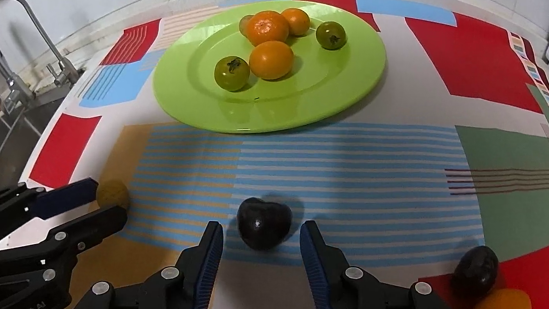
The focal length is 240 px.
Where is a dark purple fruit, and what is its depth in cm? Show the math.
Pixel: (264, 222)
Edges: (236, 219), (289, 231)
Size in pixels = √((289 − 236)² + (231 − 219)²) = 54 px
Actual size ≈ 2.7 cm
Distance = focal length × actual size ÷ size in pixels = 240 × 2.7 ÷ 54 = 12.0 cm
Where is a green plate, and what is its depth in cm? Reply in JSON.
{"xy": [187, 89], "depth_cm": 19.5}
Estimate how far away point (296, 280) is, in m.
0.114
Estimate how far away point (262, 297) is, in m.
0.112
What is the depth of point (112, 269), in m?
0.130
